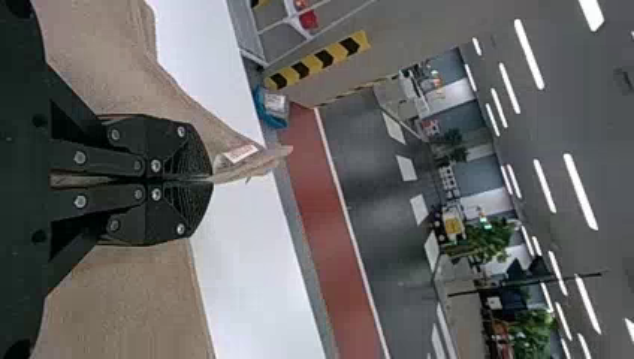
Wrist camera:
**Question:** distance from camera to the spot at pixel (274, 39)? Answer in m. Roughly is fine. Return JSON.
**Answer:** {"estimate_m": 2.3}

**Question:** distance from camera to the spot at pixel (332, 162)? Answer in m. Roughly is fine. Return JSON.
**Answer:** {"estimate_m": 3.3}

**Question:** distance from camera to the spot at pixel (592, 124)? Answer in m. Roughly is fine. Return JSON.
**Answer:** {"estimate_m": 4.0}

